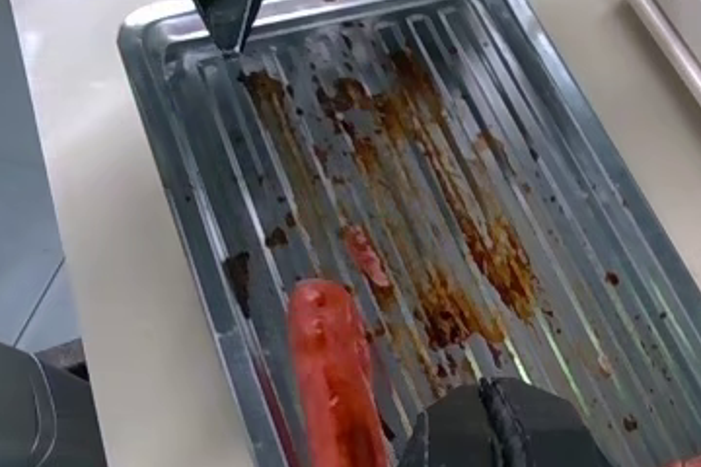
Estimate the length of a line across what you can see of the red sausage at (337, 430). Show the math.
True size ≈ 2.1 cm
Edges: (306, 435), (379, 424)
Apparent size = sqrt((379 - 306)^2 + (435 - 424)^2) = 74 px
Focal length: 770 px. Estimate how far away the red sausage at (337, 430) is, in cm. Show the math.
Depth = focal length * true size / apparent size = 770 * 2.1 / 74 = 21.9 cm
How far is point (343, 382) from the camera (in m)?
0.219
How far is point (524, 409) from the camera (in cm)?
8.3
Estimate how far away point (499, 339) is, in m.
0.273
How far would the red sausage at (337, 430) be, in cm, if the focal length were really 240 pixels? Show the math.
Depth = focal length * true size / apparent size = 240 * 2.1 / 74 = 6.8 cm
